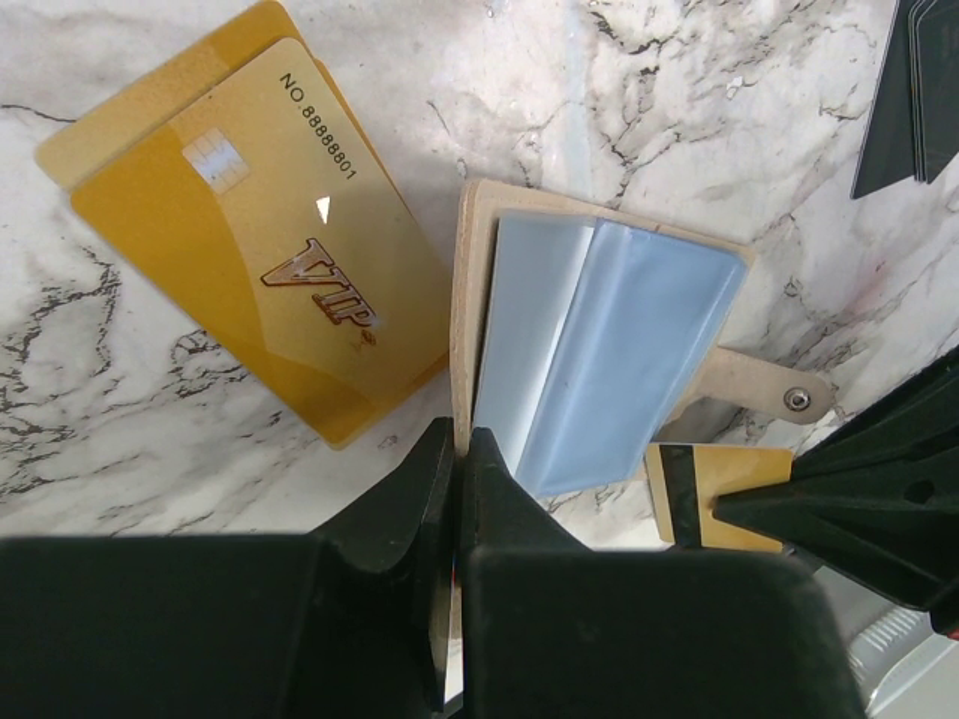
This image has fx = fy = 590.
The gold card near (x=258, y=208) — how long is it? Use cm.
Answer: Based on the photo, the length of the gold card near (x=258, y=208) is estimated at 8.8 centimetres.
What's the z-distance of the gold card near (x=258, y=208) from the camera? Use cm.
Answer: The gold card near (x=258, y=208) has a depth from the camera of 12.6 centimetres.
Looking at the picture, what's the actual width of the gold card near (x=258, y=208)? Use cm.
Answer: Edge to edge, the gold card near (x=258, y=208) spans 5.3 centimetres.
